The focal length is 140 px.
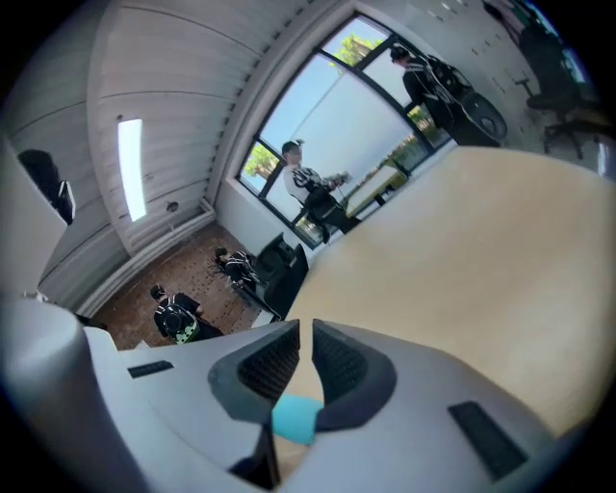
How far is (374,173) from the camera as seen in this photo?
200.9cm

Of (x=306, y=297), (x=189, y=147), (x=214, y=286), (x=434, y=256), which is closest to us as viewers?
(x=434, y=256)

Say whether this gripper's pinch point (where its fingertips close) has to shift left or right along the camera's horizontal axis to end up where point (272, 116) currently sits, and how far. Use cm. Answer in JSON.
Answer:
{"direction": "left", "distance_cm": 56.3}

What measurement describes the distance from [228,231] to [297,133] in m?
2.624

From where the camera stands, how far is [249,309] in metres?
2.711

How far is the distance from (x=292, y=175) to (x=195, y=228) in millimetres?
2506

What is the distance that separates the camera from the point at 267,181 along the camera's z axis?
253.8 centimetres

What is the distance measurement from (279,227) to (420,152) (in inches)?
106.05

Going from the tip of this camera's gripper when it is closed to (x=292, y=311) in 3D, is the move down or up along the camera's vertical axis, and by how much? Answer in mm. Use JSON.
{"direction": "down", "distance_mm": 245}

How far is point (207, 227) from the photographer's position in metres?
2.969

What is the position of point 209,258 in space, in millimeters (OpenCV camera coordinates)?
(-2026, 212, 2677)

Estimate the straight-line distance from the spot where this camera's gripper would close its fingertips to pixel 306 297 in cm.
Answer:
57.6

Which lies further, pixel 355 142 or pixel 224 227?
pixel 224 227

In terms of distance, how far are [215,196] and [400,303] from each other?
350.1 cm

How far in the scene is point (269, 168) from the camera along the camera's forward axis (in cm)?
242.3

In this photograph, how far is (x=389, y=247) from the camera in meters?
0.422

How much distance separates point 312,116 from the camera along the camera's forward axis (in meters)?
1.773

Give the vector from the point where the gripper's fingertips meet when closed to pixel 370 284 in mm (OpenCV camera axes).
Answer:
(183, 49, 276)

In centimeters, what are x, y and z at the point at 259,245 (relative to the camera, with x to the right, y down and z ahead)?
(-108.5, -7.3, 320.1)

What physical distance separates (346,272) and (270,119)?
275.8cm

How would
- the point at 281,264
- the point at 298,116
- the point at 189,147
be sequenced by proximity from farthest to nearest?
the point at 298,116
the point at 189,147
the point at 281,264

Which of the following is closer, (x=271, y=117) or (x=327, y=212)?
(x=327, y=212)

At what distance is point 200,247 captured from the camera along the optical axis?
2654 mm

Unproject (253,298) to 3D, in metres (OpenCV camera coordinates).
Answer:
(-1.021, 0.966, 2.596)

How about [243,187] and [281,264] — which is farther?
[243,187]

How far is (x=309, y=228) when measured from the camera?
9.766ft

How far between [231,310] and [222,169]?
8.743 feet
